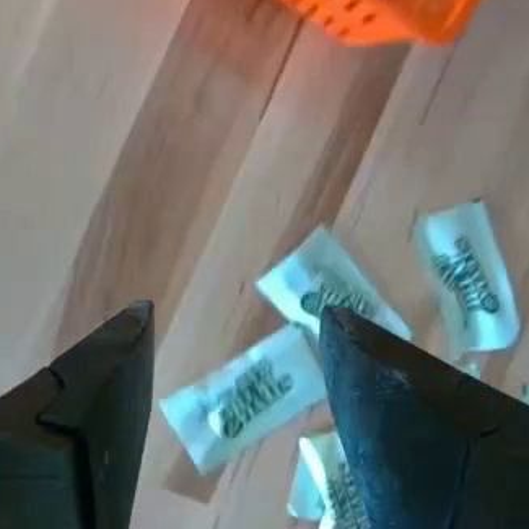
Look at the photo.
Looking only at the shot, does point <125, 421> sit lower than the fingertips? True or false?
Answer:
true
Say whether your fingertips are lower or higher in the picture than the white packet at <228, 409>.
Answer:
higher
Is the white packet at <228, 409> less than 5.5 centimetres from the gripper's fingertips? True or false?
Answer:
false
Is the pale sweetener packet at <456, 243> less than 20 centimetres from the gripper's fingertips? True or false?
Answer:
true
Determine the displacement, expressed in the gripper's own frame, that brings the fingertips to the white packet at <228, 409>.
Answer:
right 0.2 centimetres; down 7.7 centimetres; forward 7.6 centimetres
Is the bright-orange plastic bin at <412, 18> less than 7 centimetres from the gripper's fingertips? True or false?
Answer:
false
